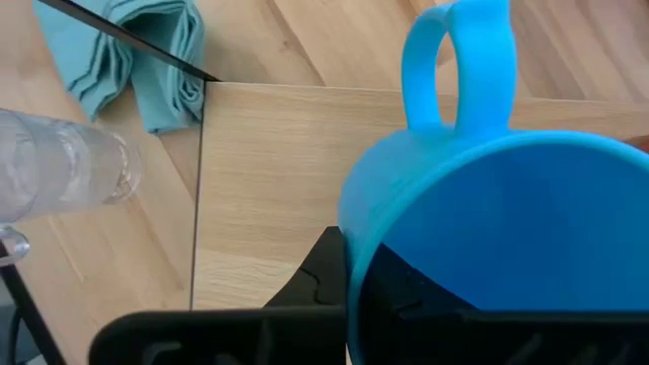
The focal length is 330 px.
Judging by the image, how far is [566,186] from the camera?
0.344 feet

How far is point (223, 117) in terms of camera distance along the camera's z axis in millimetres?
211

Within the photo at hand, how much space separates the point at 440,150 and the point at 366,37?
182 millimetres

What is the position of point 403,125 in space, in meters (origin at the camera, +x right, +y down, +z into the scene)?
(0.048, -0.035, 0.191)

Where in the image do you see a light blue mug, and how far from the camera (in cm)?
[507, 223], 12.5 cm

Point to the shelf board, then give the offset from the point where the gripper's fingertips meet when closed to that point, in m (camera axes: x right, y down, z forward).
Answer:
(284, 161), offset (-0.033, -0.033, 0.097)

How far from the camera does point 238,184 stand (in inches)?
8.36

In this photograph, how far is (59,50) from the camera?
0.264m

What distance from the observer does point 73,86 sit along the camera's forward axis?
26.3 centimetres

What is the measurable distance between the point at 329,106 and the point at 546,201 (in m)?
0.124

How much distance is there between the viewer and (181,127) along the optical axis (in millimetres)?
256

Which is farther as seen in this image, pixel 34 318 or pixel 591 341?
pixel 34 318

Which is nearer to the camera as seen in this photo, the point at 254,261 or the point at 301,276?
the point at 301,276

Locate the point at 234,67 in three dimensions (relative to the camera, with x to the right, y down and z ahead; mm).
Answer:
(-66, -91, 254)

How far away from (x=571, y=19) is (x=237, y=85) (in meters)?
0.217

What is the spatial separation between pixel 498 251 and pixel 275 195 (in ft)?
0.421

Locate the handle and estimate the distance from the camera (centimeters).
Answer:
[461, 59], 7.8 centimeters

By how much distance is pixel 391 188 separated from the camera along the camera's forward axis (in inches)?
3.15

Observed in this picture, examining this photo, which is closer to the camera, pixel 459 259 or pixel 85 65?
pixel 459 259

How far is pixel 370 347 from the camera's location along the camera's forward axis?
0.077 metres
